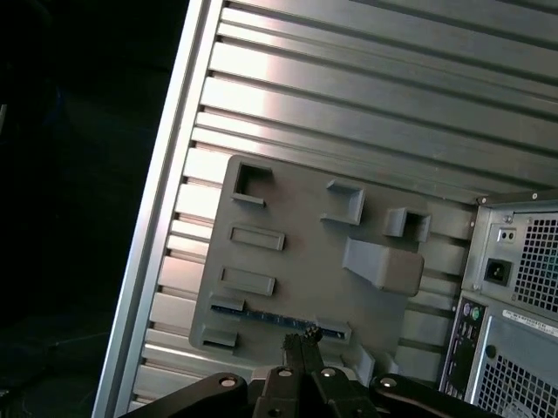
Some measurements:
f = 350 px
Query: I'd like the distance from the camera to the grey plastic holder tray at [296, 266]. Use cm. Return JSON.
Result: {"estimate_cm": 36.2}
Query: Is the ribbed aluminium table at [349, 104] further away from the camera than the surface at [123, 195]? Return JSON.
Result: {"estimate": false}
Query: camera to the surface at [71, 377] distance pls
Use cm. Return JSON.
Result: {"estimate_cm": 114.0}
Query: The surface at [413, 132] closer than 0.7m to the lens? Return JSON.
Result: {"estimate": true}
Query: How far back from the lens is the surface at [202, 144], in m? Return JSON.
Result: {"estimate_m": 0.375}
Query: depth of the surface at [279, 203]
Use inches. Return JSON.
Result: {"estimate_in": 14.4}
